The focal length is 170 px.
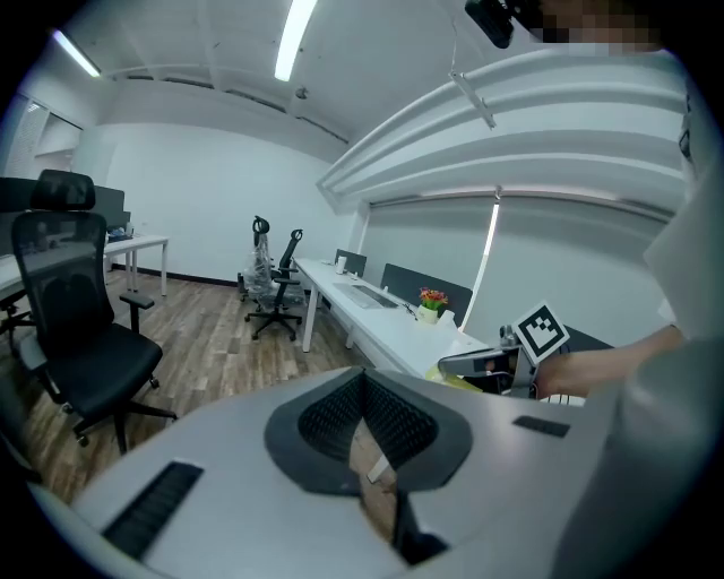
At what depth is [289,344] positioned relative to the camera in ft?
5.242

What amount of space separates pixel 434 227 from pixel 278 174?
8.346ft

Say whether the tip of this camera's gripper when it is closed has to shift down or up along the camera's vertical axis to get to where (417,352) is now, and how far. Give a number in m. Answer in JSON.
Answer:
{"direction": "down", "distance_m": 0.185}

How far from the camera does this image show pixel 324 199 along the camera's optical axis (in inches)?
111.93

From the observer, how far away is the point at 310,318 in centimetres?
150.1

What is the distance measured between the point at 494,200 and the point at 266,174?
302.3 centimetres

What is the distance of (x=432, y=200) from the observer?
1511 mm

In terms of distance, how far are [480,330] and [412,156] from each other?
1599mm

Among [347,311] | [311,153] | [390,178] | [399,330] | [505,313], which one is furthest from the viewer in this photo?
[311,153]

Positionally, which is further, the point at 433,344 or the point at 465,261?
the point at 465,261

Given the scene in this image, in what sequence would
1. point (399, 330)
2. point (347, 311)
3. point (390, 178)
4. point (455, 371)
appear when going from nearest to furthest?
1. point (455, 371)
2. point (399, 330)
3. point (347, 311)
4. point (390, 178)

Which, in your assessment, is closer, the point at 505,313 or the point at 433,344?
the point at 433,344

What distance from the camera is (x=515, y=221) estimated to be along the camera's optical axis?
887 mm

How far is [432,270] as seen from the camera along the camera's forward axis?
4.791ft

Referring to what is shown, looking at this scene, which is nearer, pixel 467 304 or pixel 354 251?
pixel 467 304

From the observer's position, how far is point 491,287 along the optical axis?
1016 millimetres

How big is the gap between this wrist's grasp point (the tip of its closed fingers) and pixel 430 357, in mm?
544

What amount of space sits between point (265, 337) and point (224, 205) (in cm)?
214.9

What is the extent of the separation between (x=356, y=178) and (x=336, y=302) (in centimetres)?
204.8

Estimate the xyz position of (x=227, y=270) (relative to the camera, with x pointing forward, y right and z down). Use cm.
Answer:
(237.5, -215.9, -25.2)

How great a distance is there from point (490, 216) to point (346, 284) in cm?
121.6

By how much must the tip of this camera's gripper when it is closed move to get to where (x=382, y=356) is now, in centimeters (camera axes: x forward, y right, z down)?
(159.7, 22.5, 68.7)

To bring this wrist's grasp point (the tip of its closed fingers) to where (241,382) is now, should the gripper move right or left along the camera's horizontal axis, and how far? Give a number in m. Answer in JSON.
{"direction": "left", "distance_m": 0.848}

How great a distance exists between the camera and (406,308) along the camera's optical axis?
3.781ft

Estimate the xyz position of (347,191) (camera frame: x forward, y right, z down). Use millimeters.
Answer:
(2676, -216, -1606)

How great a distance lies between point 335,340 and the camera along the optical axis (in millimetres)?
1929

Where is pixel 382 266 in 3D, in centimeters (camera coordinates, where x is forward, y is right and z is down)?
(207.1, 27.3, -24.6)
